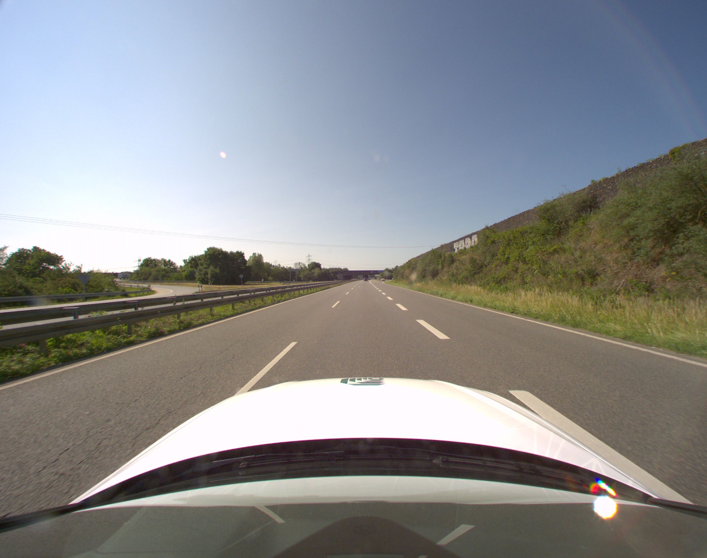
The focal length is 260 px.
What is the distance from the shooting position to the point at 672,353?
512 centimetres

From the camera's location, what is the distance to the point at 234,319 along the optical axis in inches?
397

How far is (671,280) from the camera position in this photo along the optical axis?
9249 millimetres

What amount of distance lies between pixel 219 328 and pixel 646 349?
34.8 ft

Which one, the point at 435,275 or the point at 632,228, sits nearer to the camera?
the point at 632,228

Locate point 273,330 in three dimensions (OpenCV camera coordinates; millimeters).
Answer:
(-2538, 1547, 7861)

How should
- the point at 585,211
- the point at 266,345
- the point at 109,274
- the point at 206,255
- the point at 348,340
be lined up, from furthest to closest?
the point at 206,255 → the point at 109,274 → the point at 585,211 → the point at 348,340 → the point at 266,345

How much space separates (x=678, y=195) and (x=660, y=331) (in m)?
6.43

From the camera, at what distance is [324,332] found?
293 inches

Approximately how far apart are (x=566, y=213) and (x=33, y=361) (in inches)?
941

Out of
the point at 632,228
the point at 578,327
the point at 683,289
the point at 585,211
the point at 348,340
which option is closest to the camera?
the point at 348,340

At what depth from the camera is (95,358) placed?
204 inches

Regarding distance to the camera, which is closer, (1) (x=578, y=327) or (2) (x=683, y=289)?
(1) (x=578, y=327)

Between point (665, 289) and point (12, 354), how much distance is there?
17.7 meters

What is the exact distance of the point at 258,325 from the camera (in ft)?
28.6

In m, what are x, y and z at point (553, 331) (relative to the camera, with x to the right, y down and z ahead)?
(5.28, 1.46, 7.17)

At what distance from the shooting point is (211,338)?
6.77 m

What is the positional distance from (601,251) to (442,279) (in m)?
21.2

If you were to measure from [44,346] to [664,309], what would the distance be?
14534 millimetres

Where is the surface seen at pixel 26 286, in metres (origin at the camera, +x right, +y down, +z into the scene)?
(-28.65, 0.80, 22.83)

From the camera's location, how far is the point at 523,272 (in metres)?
17.4

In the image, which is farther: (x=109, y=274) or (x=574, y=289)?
(x=109, y=274)

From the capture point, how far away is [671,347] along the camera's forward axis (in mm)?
5398
